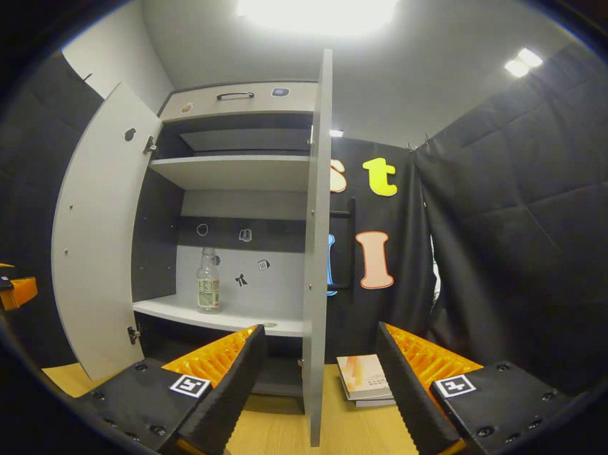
I want the one farther from the camera, point (179,163) or point (355,210).
point (355,210)
I want to know how far point (262,217) is from the camera. (in millimetres)
739
does point (156,194) exceed 300 mm in distance from the camera
yes
What's the distance to point (443,165) from the camera position? (in millimetres)
943
Measure how far point (156,194) and point (179,163) are from each other. (in millimetres)
149
Tell me: point (503,268) or point (455,241), which is nearer the camera?
point (503,268)
Tell me the distance between point (262,217) and point (503,268). (in millimetres)
863
